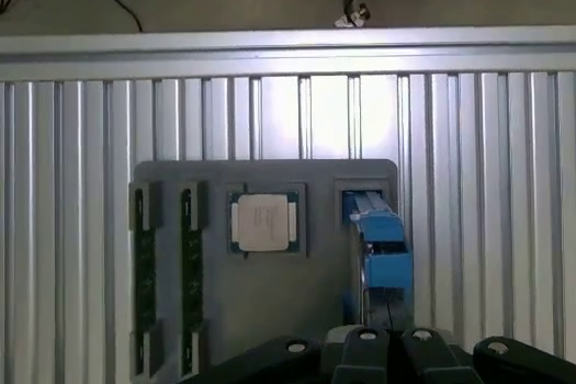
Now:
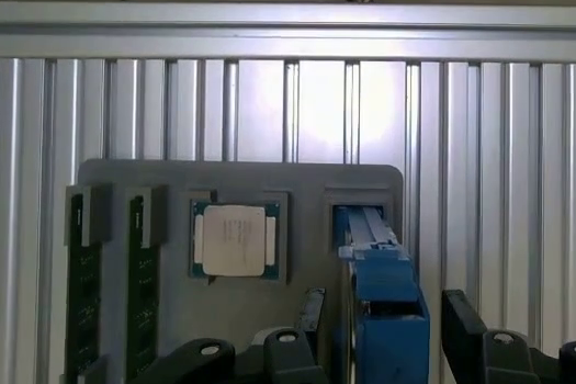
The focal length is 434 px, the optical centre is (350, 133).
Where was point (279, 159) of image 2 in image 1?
[296, 156]
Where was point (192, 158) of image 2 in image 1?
[225, 158]
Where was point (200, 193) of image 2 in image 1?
[234, 186]
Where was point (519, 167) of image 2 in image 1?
[491, 157]
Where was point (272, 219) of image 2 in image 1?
[293, 205]
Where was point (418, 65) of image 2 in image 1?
[407, 76]
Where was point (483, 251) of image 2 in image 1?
[464, 227]
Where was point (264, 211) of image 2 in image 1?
[287, 198]
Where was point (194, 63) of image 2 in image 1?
[225, 80]
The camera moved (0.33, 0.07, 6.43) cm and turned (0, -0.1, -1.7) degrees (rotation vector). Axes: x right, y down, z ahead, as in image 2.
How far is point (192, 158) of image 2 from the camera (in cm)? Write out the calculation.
Same point in image 1: (225, 158)
Lens distortion: small
With the camera's turn undone = (225, 158) rotated by (0, 0.1, 1.7) degrees = (225, 154)
Shift in x = 225 - 192 = 33 px
Pixels from centre = 225 - 350 = -125 px
Depth = (focal length * move right - pixels from centre * move ahead) / shift = (434 * 0.33 - (-125) * 6.43) / 33 = (143.22 - (-803.75)) / 33 = 946.97 / 33 = 28.7 cm
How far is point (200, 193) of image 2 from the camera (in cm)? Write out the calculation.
Same point in image 1: (234, 186)
Lens distortion: small
With the camera's turn undone = (234, 186) rotated by (0, 0.1, 1.7) degrees = (233, 183)
Shift in x = 233 - 200 = 33 px
Pixels from centre = 233 - 350 = -117 px
Depth = (focal length * move right - pixels from centre * move ahead) / shift = (434 * 0.33 - (-117) * 6.43) / 33 = (143.22 - (-752.31)) / 33 = 895.53 / 33 = 27.1 cm
